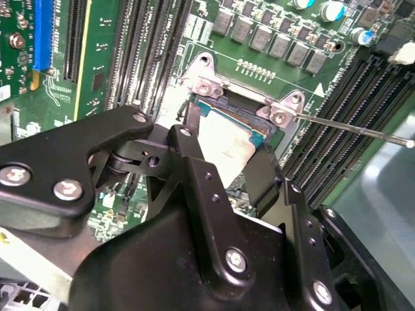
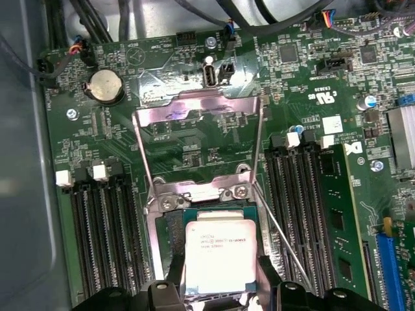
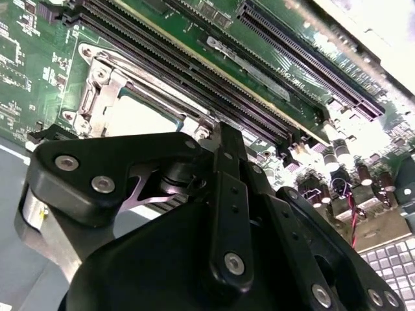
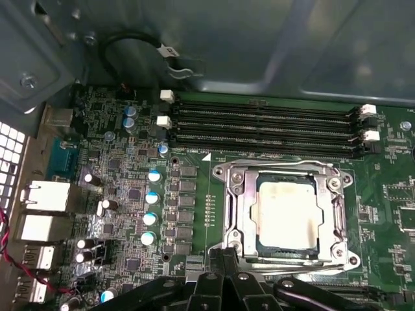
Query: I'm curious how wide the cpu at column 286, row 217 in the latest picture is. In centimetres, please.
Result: Looks like 5.0 cm.
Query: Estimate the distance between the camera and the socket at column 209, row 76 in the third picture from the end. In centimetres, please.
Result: Its depth is about 15.9 cm.
